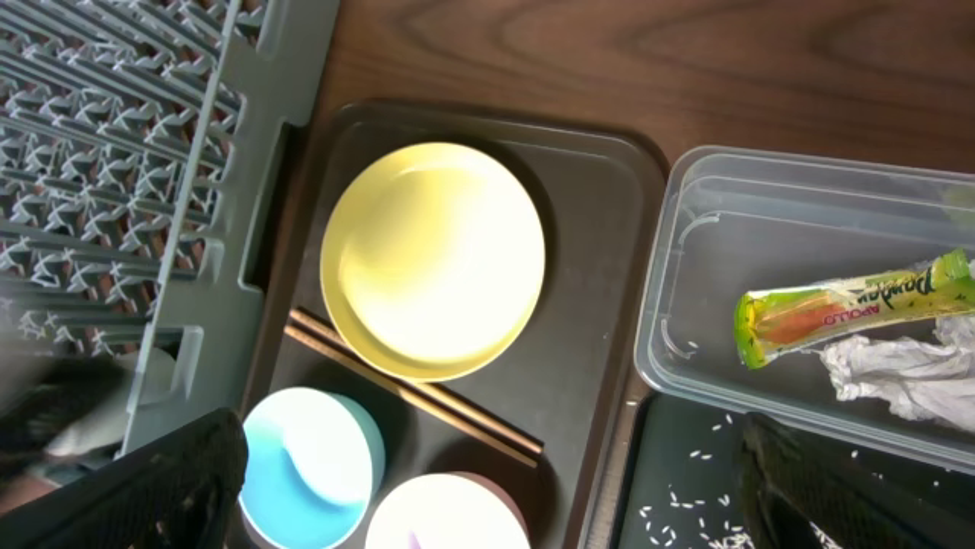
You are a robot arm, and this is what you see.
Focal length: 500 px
Do we move right or left to line up with the yellow plate located at (434, 241)?
=> Left.
If we only count the gripper's forward direction, how far is the yellow plate located at (434, 241) from the fingertips?
=> 30.4 centimeters.
